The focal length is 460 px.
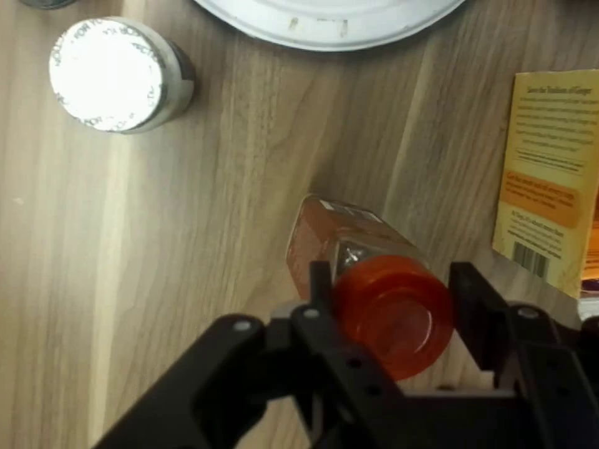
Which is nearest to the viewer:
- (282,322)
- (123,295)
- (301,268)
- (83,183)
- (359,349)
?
(359,349)

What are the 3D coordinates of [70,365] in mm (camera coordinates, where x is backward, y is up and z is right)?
(-292, -89, -144)

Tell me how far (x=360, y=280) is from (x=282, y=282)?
0.475 feet

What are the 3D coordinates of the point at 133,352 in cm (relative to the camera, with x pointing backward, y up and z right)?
(-29.5, -8.2, -10.6)

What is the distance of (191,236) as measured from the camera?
276 mm

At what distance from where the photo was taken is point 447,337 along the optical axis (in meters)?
0.156

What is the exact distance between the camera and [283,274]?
0.952ft

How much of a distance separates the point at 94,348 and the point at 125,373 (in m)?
0.026

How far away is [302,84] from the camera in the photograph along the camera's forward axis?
0.257 metres

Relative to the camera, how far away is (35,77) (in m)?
0.241

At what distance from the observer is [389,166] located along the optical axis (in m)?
0.278

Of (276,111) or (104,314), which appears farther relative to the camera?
(104,314)

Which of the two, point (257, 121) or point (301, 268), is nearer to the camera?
point (301, 268)

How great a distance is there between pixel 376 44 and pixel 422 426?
0.207m

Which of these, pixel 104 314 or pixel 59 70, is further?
pixel 104 314

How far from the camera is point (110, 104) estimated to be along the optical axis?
17.1 cm

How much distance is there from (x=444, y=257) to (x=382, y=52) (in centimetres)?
13.6

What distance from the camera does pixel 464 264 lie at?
0.523ft

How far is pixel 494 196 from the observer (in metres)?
0.292

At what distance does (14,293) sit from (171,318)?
0.092 metres

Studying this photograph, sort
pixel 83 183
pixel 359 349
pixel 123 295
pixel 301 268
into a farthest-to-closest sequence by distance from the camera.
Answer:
pixel 123 295, pixel 83 183, pixel 301 268, pixel 359 349

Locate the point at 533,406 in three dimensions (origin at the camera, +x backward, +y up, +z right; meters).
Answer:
(-0.083, -0.033, 0.043)

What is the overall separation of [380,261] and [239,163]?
0.445 ft
